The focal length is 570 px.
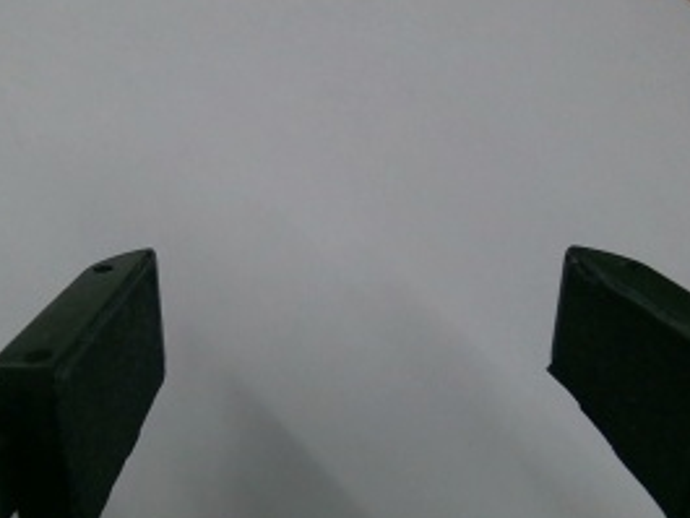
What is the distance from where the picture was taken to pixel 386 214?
19.2cm

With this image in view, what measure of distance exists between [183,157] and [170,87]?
3.1 centimetres

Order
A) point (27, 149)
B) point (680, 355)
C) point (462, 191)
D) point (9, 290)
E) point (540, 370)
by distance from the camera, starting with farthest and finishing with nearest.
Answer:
point (462, 191) → point (540, 370) → point (27, 149) → point (9, 290) → point (680, 355)

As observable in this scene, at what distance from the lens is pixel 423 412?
0.16m

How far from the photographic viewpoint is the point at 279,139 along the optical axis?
0.19m

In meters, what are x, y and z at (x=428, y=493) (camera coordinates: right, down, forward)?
(0.021, 0.060, 0.149)

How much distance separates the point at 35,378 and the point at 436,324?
131 mm

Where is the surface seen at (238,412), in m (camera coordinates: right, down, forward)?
(-0.027, 0.038, 0.142)

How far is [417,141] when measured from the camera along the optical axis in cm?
21.6

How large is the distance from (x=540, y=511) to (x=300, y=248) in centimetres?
9.8

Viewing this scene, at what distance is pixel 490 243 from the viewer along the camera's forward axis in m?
0.20

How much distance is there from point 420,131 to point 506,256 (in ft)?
0.19

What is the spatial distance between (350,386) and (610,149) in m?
0.18

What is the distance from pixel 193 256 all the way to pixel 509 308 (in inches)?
4.04

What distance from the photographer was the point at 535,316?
0.630 feet

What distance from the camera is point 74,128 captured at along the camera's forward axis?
0.550ft

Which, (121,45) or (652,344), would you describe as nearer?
(652,344)

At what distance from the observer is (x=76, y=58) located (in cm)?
18.2

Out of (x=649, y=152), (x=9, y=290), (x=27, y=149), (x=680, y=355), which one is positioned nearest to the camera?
(x=680, y=355)

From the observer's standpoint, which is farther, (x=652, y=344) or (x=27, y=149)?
(x=27, y=149)

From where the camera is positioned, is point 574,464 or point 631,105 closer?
point 574,464

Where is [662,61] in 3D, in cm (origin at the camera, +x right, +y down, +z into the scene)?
(17.5, -11.0, 31.8)

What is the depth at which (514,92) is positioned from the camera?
0.26 meters
